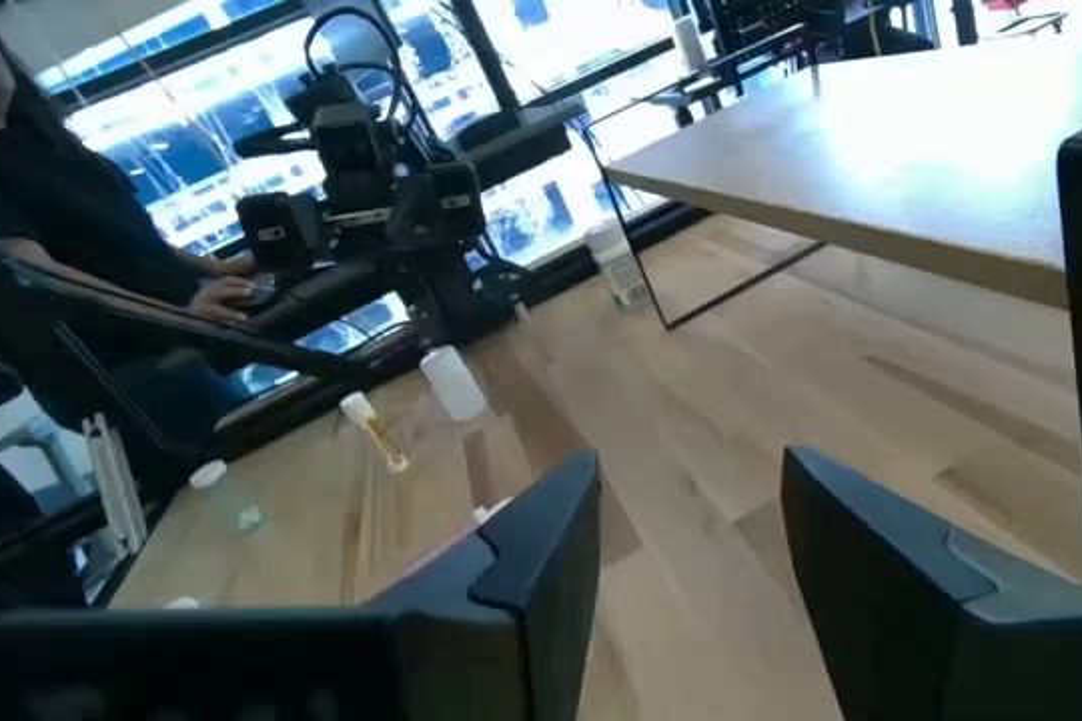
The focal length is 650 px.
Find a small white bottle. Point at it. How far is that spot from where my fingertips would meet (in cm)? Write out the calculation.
Where the fingertips would meet: pixel (702, 471), depth ~ 10.9 cm
Small white bottle: pixel (608, 243), depth ~ 60.6 cm
Ahead = object depth - fingertip depth = 60.6 - 10.9 = 49.7 cm
Right of the fingertips ~ -4.0 cm
Down from the fingertips ~ -12.9 cm
Distance = sqrt(ahead**2 + right**2 + down**2) = sqrt(49.7**2 + (-4.0)**2 + (-12.9)**2) = 51.5 cm
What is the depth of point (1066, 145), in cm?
13.6
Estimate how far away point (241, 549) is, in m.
0.52
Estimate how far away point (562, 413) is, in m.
0.51
